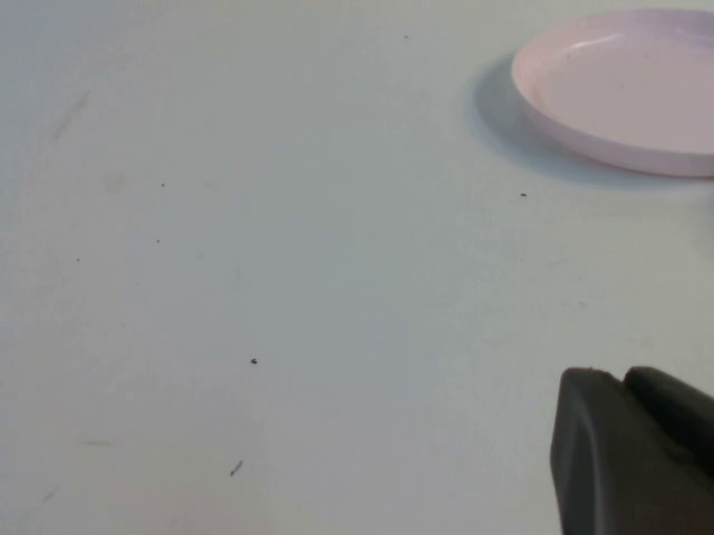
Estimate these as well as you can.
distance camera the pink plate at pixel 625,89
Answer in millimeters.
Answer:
Estimated at 429 millimeters.
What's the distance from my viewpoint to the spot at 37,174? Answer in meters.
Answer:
Estimated at 0.413 meters.
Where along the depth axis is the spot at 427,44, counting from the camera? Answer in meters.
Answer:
Estimated at 0.510 meters.
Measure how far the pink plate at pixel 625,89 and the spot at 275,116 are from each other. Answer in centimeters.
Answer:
22.3 centimeters or so.
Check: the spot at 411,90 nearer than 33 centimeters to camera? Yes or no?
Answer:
No.
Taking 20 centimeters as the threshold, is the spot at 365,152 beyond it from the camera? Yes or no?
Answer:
Yes.
